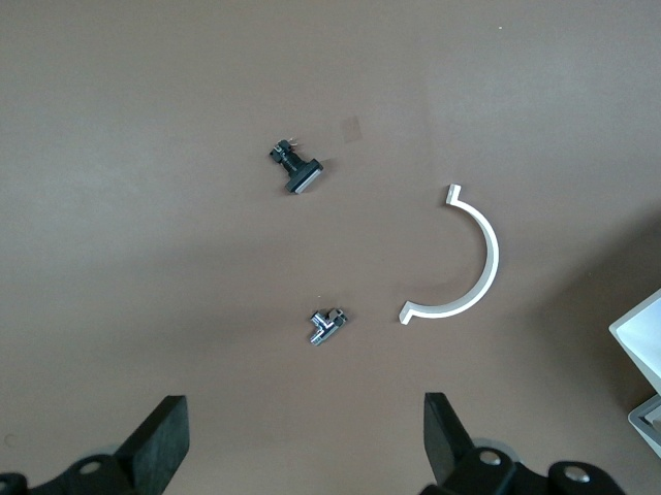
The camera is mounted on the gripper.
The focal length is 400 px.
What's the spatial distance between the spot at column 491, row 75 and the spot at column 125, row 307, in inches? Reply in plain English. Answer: The spot at column 125, row 307 lies at a distance from the spot at column 491, row 75 of about 22.6 in.
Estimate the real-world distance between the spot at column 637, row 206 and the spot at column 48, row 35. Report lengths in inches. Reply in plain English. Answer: distance from the spot at column 637, row 206 to the spot at column 48, row 35 is roughly 30.6 in
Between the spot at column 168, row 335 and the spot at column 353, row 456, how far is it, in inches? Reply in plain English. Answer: The spot at column 168, row 335 lies at a distance from the spot at column 353, row 456 of about 12.8 in.
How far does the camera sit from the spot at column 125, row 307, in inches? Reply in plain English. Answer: The z-distance from the camera to the spot at column 125, row 307 is 22.0 in.
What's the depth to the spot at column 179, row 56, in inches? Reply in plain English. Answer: The distance between the lens and the spot at column 179, row 56 is 19.4 in.
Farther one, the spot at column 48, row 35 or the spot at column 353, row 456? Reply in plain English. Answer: Of the spot at column 48, row 35 and the spot at column 353, row 456, the more remote from the camera is the spot at column 353, row 456.
